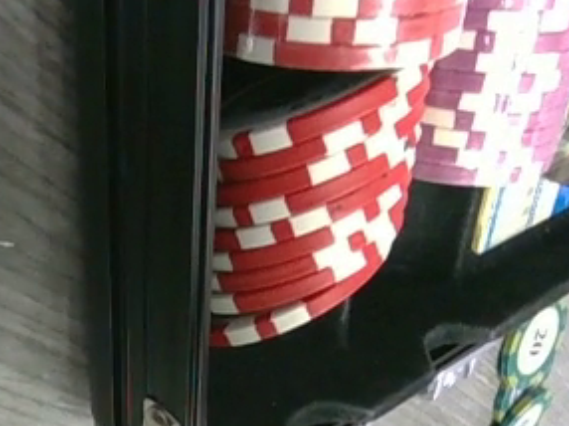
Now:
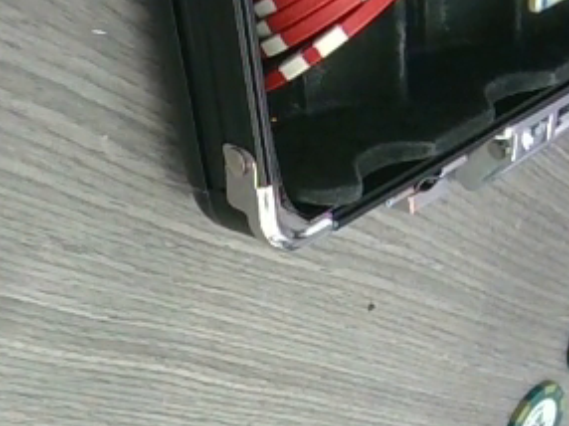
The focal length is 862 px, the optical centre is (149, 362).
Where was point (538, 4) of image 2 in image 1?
[481, 246]
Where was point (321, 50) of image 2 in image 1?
[278, 326]
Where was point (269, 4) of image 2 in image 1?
[227, 263]
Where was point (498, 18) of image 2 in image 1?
[439, 251]
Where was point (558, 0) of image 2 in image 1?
[499, 242]
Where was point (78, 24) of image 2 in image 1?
out of view
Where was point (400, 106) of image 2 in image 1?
[337, 349]
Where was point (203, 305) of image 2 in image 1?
out of view
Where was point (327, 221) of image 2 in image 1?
out of view
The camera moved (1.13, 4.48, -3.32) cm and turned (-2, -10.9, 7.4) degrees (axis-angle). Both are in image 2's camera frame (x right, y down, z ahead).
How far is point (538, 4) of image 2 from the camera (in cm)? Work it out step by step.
Match in image 1: (481, 246)
Lens distortion: small
Corrected for the turn = (481, 246) rotated by (2, 10.9, -7.4) degrees = (667, 145)
Shift in y = 145 - 4 = 141 px
Pixels from centre = 145 - 362 = -217 px
Depth = (focal length * move down - pixels from centre * move ahead) / shift = (862 * 4.48 - (-217) * (-3.32)) / 141 = (3861.76 - 720.44) / 141 = 3141.32 / 141 = 22.3 cm
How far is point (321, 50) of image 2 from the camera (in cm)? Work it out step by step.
Match in image 1: (278, 326)
Lens distortion: small
Corrected for the turn = (278, 326) rotated by (2, 10.9, -7.4) degrees = (445, 265)
Shift in y = 265 - 50 = 215 px
Pixels from centre = 265 - 362 = -97 px
Depth = (focal length * move down - pixels from centre * move ahead) / shift = (862 * 4.48 - (-97) * (-3.32)) / 215 = (3861.76 - 322.04) / 215 = 3539.72 / 215 = 16.5 cm
